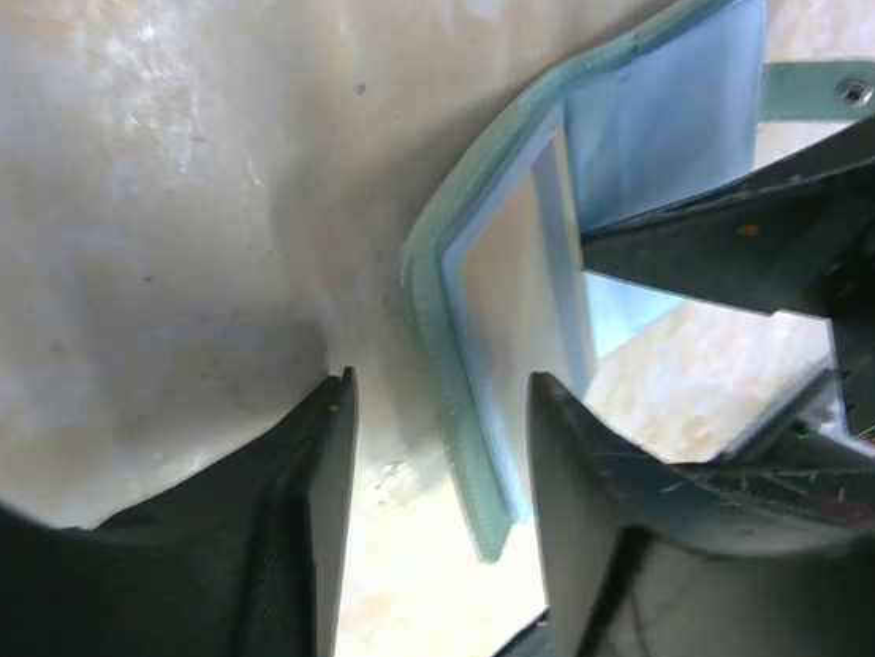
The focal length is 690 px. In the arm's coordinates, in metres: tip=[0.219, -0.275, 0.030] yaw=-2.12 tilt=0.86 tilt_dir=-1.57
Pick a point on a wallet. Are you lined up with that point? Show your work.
Wallet: at (503, 285)
Spot straight below the gripper: (440, 389)
Gap right in the picture ≈ 0.019 m
Gap up in the picture ≈ 0.020 m
Picture right, in the arm's axes = (cos(yaw), sin(yaw)) = (cos(-2.12), sin(-2.12)) = (-0.522, -0.853)
Picture up, in the arm's axes = (-sin(yaw), cos(yaw)) = (0.853, -0.522)
Move = gap right · picture right + gap up · picture up = 0.019 · (-0.522, -0.853) + 0.020 · (0.853, -0.522) = (0.007, -0.027) m
New position = tip + move = (0.219, -0.275) + (0.007, -0.027) = (0.226, -0.302) m
Length of the move = √(0.007² + (-0.027)²) = 0.028 m
Lined up (within 0.02 m)? 0.028 ≥ 0.02, so no
